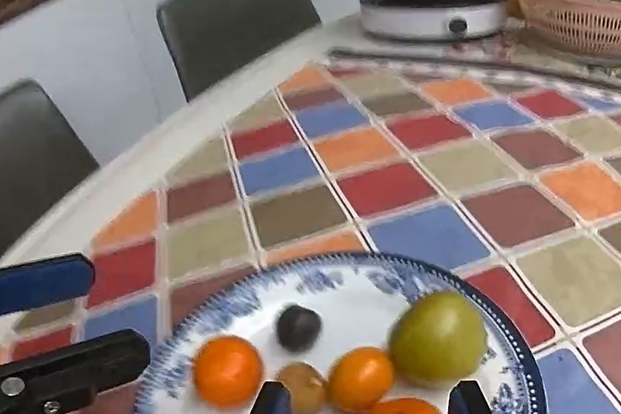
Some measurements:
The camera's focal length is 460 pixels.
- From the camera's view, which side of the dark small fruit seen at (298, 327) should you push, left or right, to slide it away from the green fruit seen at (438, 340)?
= right
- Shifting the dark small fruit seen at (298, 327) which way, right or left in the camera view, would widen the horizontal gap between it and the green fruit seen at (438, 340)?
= left
